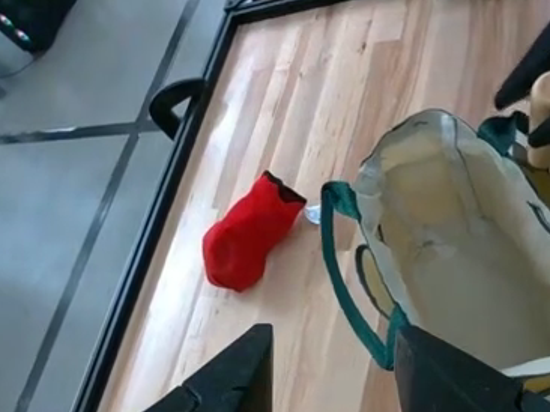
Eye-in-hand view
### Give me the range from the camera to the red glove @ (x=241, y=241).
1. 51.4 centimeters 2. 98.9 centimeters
1. 51.4 centimeters

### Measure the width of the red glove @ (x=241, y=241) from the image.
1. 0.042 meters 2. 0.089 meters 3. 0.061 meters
3. 0.061 meters

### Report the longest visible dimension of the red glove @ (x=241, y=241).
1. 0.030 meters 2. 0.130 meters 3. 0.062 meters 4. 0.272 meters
2. 0.130 meters

